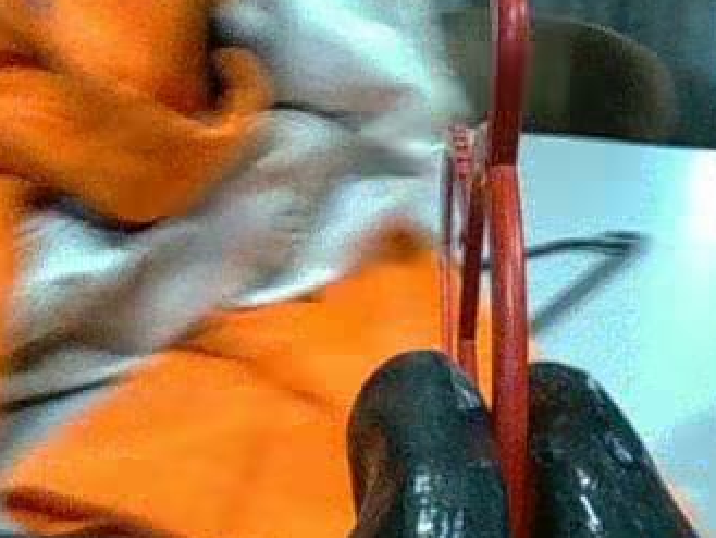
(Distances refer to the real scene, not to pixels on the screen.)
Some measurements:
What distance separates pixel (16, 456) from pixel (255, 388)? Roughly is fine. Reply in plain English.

In the real scene, pixel (16, 456) and pixel (255, 388) are separated by 9 cm, point to point.

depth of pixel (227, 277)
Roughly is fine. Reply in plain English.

From the lens, pixel (227, 277) is about 39 cm away.

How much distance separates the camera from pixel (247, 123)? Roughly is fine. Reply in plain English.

Seen from the camera, pixel (247, 123) lies at a depth of 37 cm.

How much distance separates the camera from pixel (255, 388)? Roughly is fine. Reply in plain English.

The camera is separated from pixel (255, 388) by 34 cm.

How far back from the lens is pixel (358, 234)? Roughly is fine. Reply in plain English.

The camera sees pixel (358, 234) at a depth of 42 cm.

